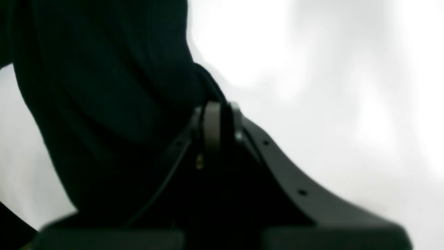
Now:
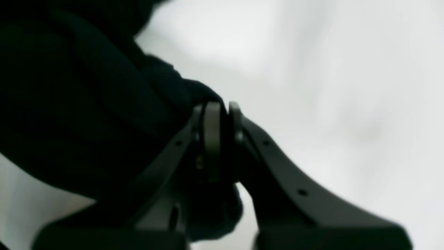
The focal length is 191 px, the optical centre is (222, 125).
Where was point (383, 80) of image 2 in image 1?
out of view
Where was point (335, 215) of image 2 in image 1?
on the gripper
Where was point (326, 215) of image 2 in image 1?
on the gripper
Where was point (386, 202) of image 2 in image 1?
out of view
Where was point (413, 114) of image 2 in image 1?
out of view
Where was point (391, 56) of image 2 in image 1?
out of view
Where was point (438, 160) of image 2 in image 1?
out of view
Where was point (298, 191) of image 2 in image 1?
on the gripper
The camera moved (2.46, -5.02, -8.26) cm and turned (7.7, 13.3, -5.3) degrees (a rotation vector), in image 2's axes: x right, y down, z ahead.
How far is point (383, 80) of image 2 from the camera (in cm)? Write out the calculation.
In image 1: out of view, so can't triangulate
Depth by eye ≈ 23.1 cm
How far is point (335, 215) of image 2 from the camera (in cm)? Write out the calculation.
In image 1: it moves with the camera, so can't triangulate
Depth by eye ≈ 4.9 cm
